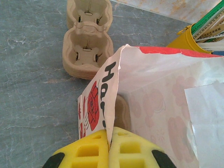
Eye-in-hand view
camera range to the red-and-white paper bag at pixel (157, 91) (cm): 21
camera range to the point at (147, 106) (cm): 23
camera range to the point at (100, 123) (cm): 10
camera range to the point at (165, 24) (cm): 52
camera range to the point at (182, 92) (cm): 17
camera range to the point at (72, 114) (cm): 32
